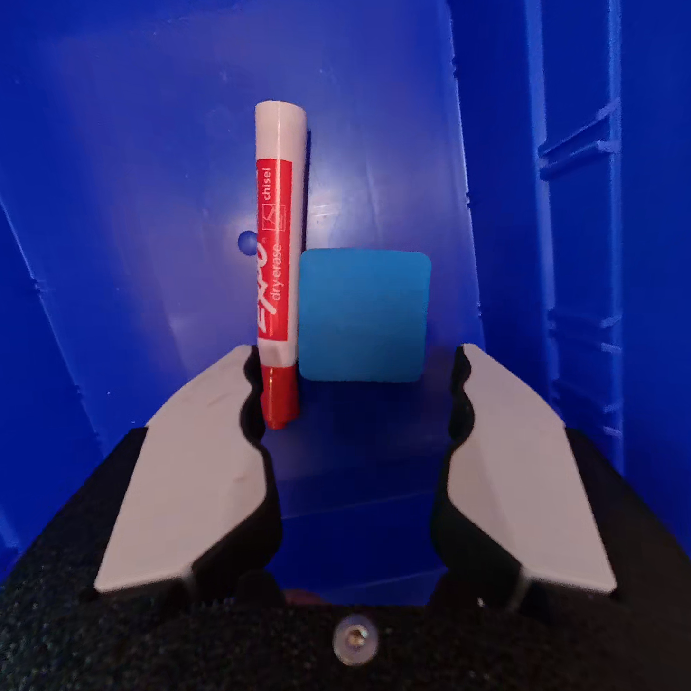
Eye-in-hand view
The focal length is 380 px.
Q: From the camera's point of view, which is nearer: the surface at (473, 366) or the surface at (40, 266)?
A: the surface at (473, 366)
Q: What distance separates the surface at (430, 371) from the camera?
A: 17.3 centimetres
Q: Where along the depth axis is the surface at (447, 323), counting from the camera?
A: 17.0 centimetres
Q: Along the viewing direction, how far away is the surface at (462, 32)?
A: 14.3 centimetres
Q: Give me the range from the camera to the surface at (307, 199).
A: 16.2 centimetres
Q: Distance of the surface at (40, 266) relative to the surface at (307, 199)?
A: 11.4 centimetres
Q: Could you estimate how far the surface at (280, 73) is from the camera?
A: 15.4 centimetres
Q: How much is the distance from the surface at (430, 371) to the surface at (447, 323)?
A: 2.3 centimetres
